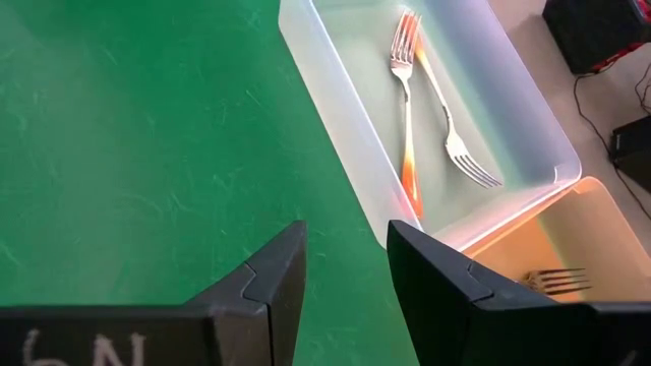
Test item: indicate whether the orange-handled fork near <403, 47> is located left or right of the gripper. Right, no doubt.
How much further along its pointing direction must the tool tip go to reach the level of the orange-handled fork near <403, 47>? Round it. Estimated 27 centimeters.
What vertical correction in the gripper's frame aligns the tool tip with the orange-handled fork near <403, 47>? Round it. The gripper should go 7 centimeters up.
